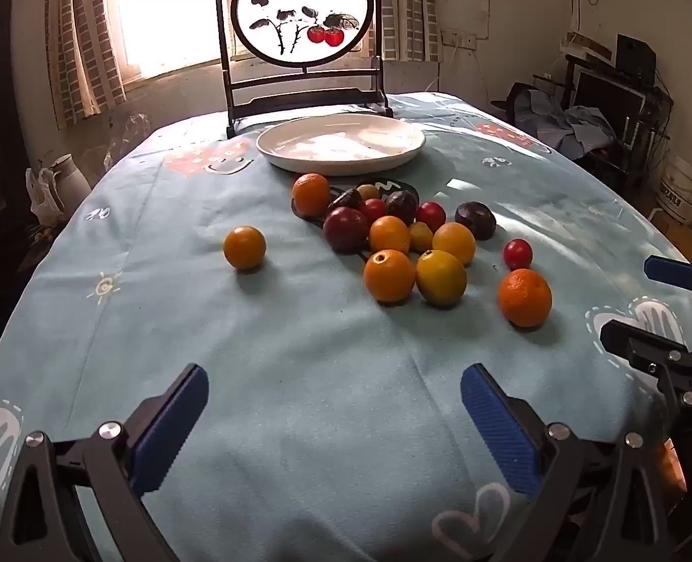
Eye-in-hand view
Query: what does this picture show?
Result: a group of colourful round fruits and a white plate sit on a table covered with a blue patterned cloth, with gripper jaws in the foreground.
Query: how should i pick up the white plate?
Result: grip it gently by the rim and keep it level so it doesn't slip or chip.
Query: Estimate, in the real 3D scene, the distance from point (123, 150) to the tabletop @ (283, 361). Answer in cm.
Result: about 122.6 cm
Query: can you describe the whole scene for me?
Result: a table with a pale blue patterned cloth holds a cluster of orange, red, yellow and dark purple fruits, with a white plate behind them. a dark-framed stand with a red fruit picture is at the back, near a bright window with patterned curtains. dark gripper fingers with blue pads reach in from the bottom.
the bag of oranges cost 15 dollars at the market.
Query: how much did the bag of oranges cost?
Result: it cost 15 dollars.
